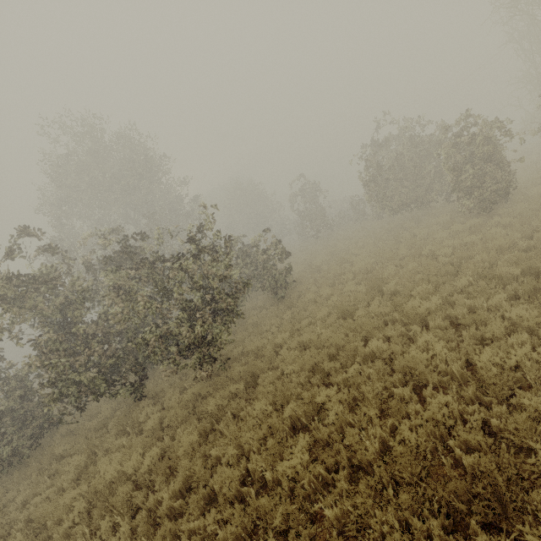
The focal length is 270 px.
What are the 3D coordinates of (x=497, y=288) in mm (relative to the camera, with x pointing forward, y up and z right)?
(7070, -475, 5932)

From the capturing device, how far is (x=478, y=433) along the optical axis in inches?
158

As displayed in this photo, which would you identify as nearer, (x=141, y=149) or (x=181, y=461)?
(x=181, y=461)

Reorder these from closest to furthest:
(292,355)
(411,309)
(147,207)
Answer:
1. (411,309)
2. (292,355)
3. (147,207)

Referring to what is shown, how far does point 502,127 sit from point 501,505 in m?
14.0

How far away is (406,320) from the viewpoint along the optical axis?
748 cm

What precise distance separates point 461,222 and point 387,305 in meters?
8.41

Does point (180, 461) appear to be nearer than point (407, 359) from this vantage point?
No

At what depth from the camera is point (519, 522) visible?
3.18 meters

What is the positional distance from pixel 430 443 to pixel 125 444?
838 centimetres

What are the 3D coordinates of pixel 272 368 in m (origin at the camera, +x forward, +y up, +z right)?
(9.00, -3.25, 0.07)

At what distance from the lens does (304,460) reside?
4.70m

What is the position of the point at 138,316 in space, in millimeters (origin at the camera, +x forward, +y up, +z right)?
(8609, -1466, -4211)

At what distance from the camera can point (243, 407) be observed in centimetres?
752

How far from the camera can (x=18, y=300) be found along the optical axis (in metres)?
8.63

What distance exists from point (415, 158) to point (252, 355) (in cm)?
1683

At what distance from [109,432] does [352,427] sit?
8.95 meters

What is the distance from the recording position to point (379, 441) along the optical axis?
15.3 ft

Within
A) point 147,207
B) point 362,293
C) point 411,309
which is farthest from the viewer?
point 147,207

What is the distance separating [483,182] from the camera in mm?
12172

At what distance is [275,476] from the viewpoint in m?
4.96

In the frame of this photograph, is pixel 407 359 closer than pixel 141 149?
Yes

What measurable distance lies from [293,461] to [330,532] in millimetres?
996
